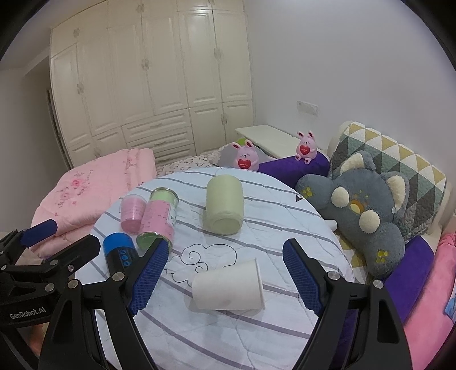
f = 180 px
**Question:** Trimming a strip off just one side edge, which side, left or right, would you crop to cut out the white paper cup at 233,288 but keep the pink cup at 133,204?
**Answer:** right

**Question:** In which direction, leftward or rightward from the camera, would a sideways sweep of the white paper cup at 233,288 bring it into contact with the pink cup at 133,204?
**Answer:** leftward

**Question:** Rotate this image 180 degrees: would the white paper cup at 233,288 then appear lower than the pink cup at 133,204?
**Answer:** no

